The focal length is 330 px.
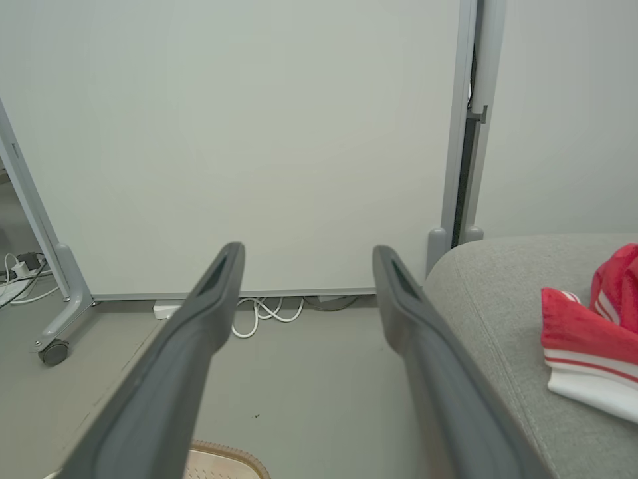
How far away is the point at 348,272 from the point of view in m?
0.828

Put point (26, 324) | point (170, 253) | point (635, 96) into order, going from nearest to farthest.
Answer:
point (635, 96)
point (170, 253)
point (26, 324)

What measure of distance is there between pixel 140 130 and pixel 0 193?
8.981 feet

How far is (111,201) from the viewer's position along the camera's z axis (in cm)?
77.0

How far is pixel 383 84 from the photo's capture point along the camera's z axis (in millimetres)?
626

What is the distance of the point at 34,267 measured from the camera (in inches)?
46.99

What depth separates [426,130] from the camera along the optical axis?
662 millimetres

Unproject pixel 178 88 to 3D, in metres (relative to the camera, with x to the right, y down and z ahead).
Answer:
(-0.287, -0.308, 0.646)

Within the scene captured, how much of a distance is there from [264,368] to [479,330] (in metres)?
0.530

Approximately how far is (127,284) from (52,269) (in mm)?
334

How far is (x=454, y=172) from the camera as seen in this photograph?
700 millimetres

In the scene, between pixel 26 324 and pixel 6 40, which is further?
pixel 26 324

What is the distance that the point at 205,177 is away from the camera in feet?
2.396

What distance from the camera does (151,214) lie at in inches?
30.76

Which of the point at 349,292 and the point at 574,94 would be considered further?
the point at 349,292

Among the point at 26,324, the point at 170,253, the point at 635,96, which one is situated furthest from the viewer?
the point at 26,324

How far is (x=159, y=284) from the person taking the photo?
879mm

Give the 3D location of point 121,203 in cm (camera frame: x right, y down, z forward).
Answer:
(-48.1, -8.8, 77.2)

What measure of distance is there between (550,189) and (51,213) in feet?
3.897

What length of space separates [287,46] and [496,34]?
0.380 metres

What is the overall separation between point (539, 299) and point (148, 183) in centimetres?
77.3

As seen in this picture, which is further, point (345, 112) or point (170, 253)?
point (170, 253)

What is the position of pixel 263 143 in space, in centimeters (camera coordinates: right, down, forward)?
(-12.0, -20.5, 69.0)
